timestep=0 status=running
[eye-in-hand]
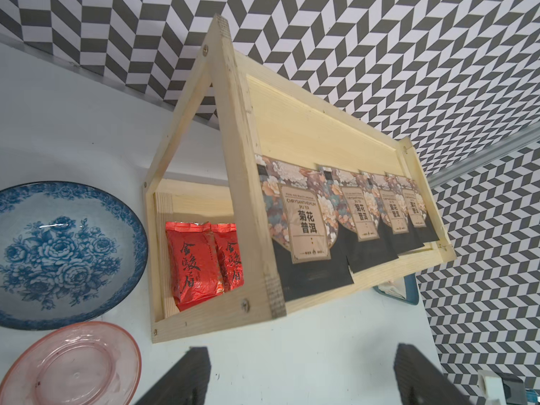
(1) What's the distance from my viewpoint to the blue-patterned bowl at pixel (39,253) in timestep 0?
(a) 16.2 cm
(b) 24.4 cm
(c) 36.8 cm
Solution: b
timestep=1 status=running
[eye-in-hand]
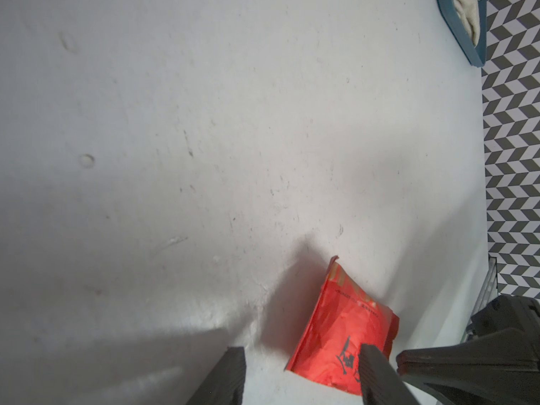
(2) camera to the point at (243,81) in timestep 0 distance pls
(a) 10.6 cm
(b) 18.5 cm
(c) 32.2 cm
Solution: b
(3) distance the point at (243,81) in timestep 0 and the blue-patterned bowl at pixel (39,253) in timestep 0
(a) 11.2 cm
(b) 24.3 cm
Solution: b
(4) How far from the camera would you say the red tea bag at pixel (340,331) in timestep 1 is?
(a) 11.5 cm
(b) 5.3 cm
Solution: a
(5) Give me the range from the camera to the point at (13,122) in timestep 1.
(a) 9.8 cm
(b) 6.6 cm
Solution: b
